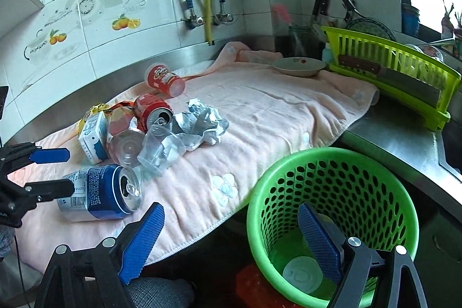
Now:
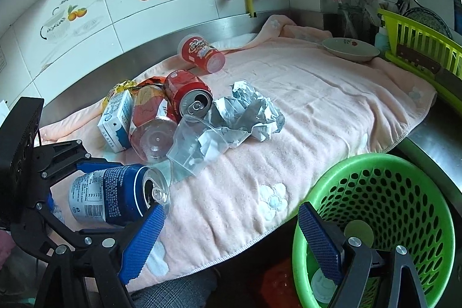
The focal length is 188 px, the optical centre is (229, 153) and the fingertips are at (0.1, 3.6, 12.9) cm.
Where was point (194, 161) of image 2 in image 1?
[159, 162]
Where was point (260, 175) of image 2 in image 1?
[212, 168]
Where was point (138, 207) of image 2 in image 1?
[115, 197]
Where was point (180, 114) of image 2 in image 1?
[147, 128]
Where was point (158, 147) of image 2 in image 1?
[130, 155]
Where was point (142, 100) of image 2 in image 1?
[115, 117]
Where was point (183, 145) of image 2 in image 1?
[150, 152]
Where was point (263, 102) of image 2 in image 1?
[208, 110]
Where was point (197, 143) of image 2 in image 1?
[161, 146]
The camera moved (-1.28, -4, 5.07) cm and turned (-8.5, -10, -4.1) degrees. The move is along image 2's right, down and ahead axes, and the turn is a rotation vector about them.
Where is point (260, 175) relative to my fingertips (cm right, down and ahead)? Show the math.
Match in image 1: (212, 168)
Lens distortion: small
Corrected for the turn = (212, 168) rotated by (8.5, 10, 4.1) degrees = (245, 140)
Parallax in y = 140 − 175 = -35 px
Pixels from centre = 140 − 153 = -13 px
Depth = (focal length × move down − pixels from centre × move ahead) ÷ parallax = (188 × (-4) − (-13) × 5.07) ÷ (-35) = (-752 − (-65.91)) ÷ (-35) = -686.09 ÷ (-35) = 19.6 cm
Right of the camera = (x − centre x) × depth ÷ focal length = (260 − 229) × 19.6 ÷ 188 = 3.2 cm
Down from the camera = (y − centre y) × depth ÷ focal length = (175 − 153) × 19.6 ÷ 188 = 2.3 cm
Offset = (right, down, depth) − fingertips = (3.2, 2.3, 19.6) − (0.1, 3.6, 12.9) = (3.1, -1.3, 6.7) cm
Between the fingers? no
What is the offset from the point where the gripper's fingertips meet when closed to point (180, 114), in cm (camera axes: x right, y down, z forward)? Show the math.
Match in image 1: (147, 128)
Lens distortion: too large to triangulate
Depth by eye ≈ 26.4 cm
Right of the camera ≈ -7.2 cm
Down from the camera ≈ -5.7 cm
Offset = (right, down, depth) − fingertips = (-7.2, -5.7, 26.4) − (0.1, 3.6, 12.9) = (-7.3, -9.3, 13.5) cm
Between the fingers? no
